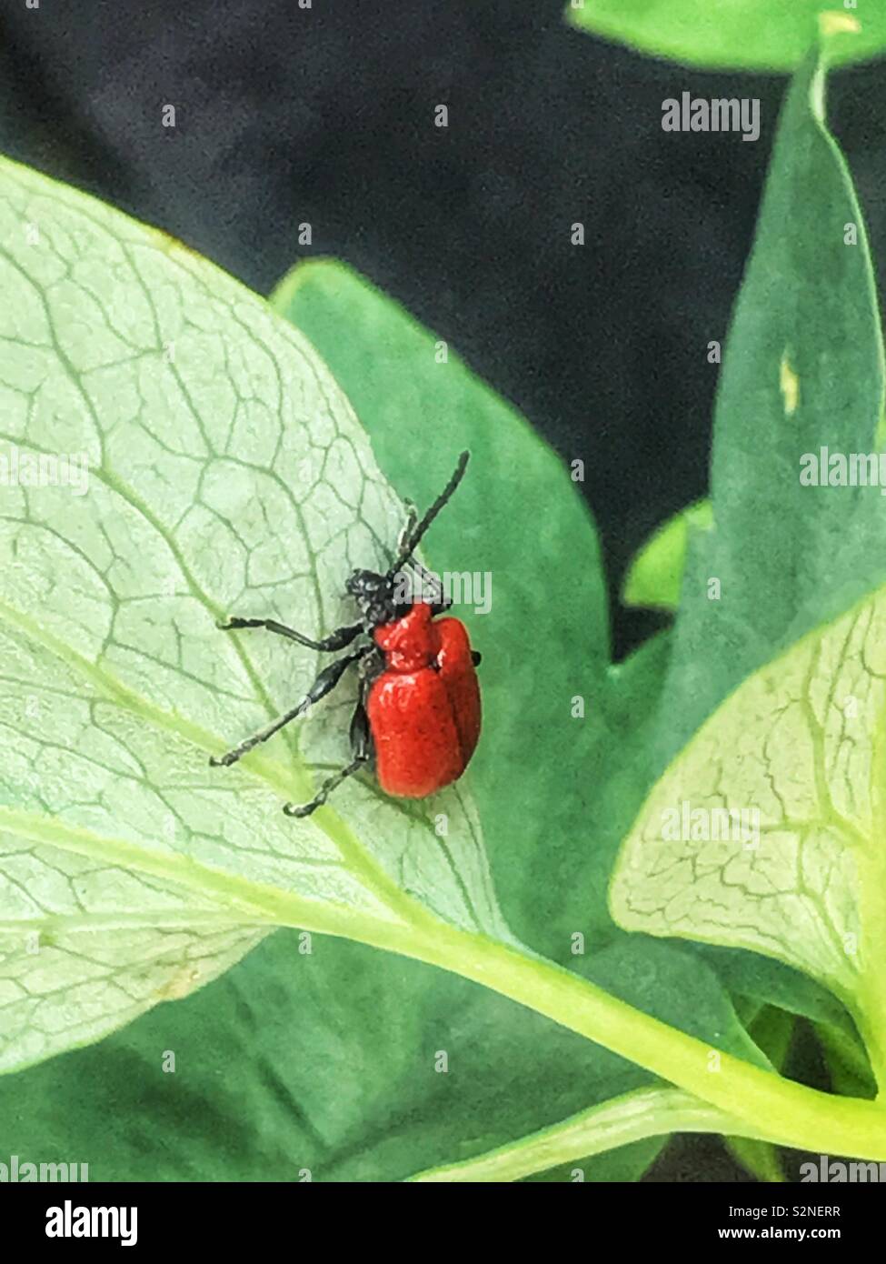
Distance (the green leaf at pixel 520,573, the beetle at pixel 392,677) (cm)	0.7
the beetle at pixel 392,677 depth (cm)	5.7
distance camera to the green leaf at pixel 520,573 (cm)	6.1
